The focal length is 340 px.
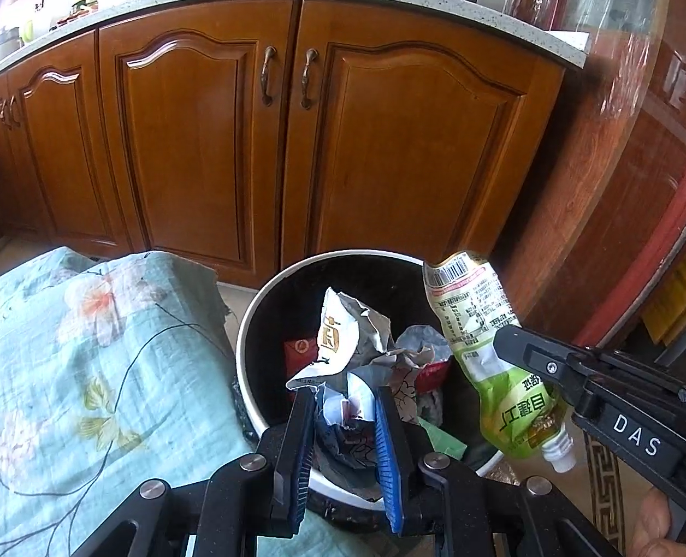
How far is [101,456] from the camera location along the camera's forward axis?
0.487 ft

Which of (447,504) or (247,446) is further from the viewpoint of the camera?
(247,446)

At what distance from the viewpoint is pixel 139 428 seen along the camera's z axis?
0.167 m

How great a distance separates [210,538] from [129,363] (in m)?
0.200

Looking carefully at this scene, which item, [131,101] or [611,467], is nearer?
[131,101]

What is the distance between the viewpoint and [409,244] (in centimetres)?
70.6

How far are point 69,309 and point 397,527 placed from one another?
304 millimetres

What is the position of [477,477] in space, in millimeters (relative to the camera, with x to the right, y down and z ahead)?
(32, 47, 65)

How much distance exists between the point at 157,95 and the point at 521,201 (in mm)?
821

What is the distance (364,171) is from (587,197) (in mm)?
408

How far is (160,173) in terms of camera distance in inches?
26.16

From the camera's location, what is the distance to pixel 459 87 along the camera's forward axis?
1.552ft

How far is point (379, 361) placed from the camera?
0.406 ft

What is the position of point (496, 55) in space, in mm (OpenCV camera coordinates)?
(246, -371, 418)

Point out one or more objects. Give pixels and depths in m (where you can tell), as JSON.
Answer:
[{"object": "pouch", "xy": [480, 320], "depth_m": 0.167}, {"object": "light blue floral cloth", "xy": [38, 375]}, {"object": "round bin", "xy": [251, 375], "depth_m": 0.194}, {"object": "crumpled printed wrapper", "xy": [338, 342], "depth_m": 0.124}, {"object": "round red-edged table", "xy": [667, 156]}]

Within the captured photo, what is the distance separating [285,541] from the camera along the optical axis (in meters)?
0.135

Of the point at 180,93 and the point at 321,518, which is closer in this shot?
the point at 321,518

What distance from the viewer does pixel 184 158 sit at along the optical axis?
0.634m
